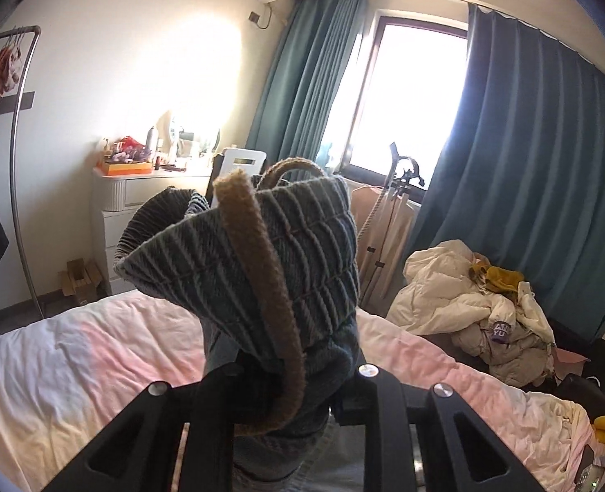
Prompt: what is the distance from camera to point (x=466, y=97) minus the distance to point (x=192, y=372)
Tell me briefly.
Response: Depth difference is 702 millimeters.

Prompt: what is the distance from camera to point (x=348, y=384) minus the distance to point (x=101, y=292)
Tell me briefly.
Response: Depth difference is -931 millimeters.

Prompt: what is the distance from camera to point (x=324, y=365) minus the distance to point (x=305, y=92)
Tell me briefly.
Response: Depth difference is -1473 millimeters.

